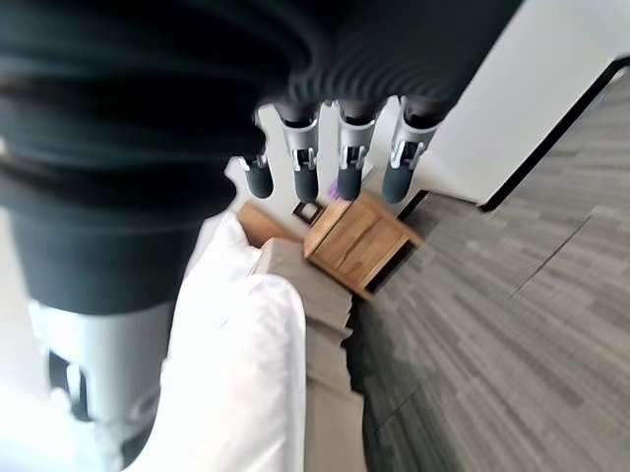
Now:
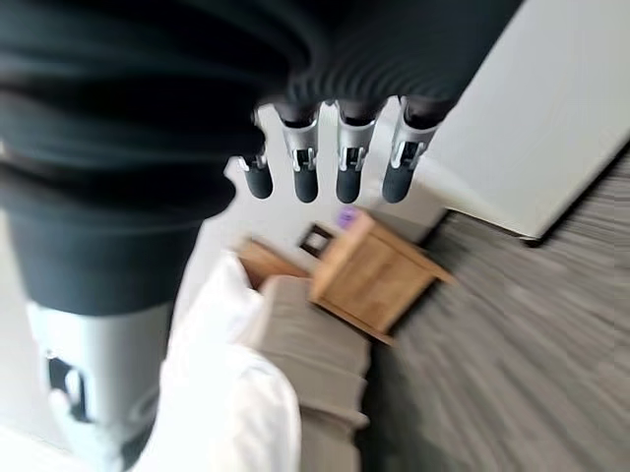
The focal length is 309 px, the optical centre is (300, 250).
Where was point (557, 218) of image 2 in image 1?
[504, 189]
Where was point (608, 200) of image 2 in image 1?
[540, 170]
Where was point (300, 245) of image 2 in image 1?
[294, 211]
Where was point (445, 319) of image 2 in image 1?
[415, 272]
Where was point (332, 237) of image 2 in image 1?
[322, 207]
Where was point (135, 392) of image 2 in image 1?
on the gripper
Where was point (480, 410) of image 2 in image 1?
[439, 329]
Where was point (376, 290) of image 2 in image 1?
[360, 250]
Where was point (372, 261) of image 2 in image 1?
[358, 223]
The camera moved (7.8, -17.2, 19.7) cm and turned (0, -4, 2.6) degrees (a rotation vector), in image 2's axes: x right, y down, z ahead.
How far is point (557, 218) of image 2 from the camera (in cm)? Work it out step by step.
In image 1: (504, 189)
Lens distortion: small
Without the rotation = (504, 189) rotated by (0, 4, -2.6) degrees = (533, 176)
Shift in y = 176 - 218 = -42 px
Pixels from centre = 176 - 250 = -74 px
Depth = (focal length * move down - pixels from centre * move ahead) / shift = (309 * (-17.2) - (-74) * 19.7) / (-42) = (-5314.8 - (-1457.8)) / (-42) = -3857 / (-42) = 91.8 cm
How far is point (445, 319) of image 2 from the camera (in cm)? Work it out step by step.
In image 1: (415, 272)
Lens distortion: small
Without the rotation = (415, 272) rotated by (0, 4, -2.6) degrees = (441, 267)
Shift in y = 267 - 319 = -52 px
Pixels from centre = 267 - 250 = 17 px
Depth = (focal length * move down - pixels from centre * move ahead) / shift = (309 * (-17.2) - 17 * 19.7) / (-52) = (-5314.8 - 334.9) / (-52) = -5649.7 / (-52) = 108.6 cm
